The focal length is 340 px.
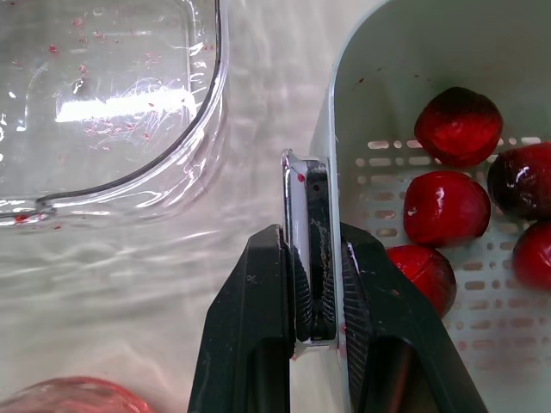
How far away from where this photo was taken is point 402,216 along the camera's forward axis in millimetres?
140

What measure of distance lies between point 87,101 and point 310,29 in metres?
0.114

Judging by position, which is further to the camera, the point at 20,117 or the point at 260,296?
the point at 20,117

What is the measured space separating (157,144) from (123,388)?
10.3 cm

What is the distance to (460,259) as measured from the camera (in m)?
0.143

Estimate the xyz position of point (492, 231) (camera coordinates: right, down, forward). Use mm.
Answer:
(92, 10, 142)

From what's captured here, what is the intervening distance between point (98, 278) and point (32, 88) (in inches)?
3.73

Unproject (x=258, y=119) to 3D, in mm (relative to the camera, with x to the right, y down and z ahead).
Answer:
(-9, -41, 159)

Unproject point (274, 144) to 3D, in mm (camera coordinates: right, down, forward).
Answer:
(-1, -29, 157)

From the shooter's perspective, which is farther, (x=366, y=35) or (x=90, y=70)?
(x=90, y=70)

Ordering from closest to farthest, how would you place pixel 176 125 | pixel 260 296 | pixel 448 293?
1. pixel 260 296
2. pixel 448 293
3. pixel 176 125

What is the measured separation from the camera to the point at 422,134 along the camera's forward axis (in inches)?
5.26

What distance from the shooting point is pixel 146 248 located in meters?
0.144

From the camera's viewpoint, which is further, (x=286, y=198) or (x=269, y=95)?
(x=269, y=95)

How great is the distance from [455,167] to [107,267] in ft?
0.498

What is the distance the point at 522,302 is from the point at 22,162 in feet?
0.743

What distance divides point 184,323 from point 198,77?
111 mm

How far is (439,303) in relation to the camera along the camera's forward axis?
0.122m

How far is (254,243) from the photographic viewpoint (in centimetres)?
7.8

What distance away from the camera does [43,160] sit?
0.150 meters

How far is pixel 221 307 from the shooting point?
65 mm

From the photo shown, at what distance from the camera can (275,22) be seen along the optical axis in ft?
0.558

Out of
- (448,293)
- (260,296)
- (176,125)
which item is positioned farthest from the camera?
(176,125)
